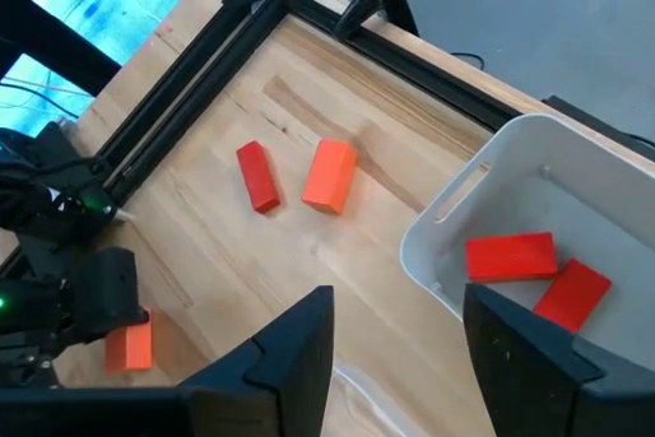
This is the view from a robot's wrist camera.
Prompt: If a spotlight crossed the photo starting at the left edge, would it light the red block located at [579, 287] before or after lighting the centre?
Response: after

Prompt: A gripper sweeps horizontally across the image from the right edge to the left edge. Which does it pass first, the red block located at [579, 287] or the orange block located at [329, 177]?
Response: the red block

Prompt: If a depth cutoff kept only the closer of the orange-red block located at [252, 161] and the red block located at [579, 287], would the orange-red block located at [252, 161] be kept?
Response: no

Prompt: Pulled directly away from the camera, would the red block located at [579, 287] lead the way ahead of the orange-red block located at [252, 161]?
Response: no

